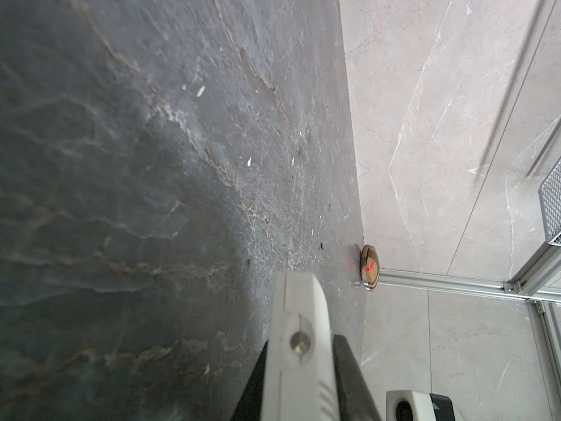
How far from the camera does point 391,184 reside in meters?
0.543

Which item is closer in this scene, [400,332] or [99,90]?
[99,90]

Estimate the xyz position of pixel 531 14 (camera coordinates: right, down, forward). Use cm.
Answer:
(27.6, -20.1, 27.3)

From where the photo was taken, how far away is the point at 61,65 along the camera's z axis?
5.9cm

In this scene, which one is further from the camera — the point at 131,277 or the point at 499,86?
the point at 499,86

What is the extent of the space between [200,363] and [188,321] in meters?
0.018

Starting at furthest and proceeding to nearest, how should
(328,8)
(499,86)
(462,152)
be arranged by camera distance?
(462,152) → (499,86) → (328,8)

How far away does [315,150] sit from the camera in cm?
23.3

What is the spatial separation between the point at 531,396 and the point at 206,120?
0.936 m

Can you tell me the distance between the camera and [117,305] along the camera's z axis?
0.075 m

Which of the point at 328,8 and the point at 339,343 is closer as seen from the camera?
the point at 339,343

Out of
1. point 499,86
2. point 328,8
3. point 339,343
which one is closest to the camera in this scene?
point 339,343

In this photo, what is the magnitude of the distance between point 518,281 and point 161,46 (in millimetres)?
949

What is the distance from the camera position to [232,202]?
0.119 m

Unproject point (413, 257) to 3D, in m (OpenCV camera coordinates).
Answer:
(0.376, 0.123, 0.759)

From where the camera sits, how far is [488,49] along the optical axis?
31.1cm

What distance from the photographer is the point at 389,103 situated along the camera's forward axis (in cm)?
40.4

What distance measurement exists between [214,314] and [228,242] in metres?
0.026

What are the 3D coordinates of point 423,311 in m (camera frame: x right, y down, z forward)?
(0.423, 0.275, 0.799)

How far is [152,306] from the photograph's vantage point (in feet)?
0.277

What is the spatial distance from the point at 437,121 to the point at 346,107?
0.160 meters

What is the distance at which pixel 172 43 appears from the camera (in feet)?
0.278

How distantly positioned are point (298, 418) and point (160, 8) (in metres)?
0.102
